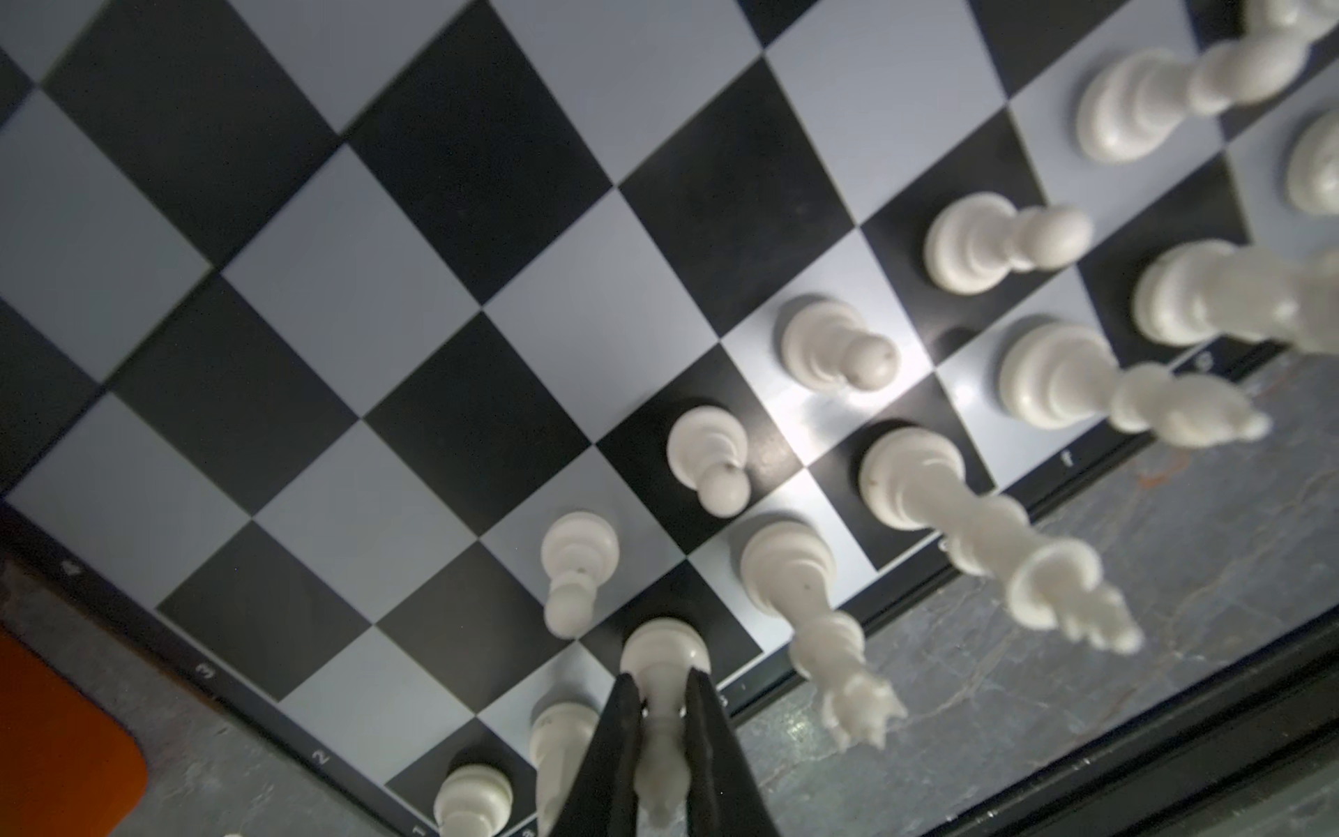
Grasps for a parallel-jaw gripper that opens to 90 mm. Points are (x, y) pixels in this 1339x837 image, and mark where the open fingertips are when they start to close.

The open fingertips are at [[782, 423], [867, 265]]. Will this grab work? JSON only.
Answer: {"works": true}

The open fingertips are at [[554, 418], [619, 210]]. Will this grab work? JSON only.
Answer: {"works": false, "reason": "misses"}

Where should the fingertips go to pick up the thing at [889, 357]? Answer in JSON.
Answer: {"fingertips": [[785, 442], [865, 245]]}

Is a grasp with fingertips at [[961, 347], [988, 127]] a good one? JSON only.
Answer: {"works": true}

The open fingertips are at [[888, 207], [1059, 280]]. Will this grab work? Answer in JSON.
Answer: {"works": true}

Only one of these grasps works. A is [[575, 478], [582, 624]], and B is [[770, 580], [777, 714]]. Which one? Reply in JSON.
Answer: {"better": "A", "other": "misses"}

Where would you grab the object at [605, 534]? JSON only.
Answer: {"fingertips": [[571, 471], [601, 629]]}

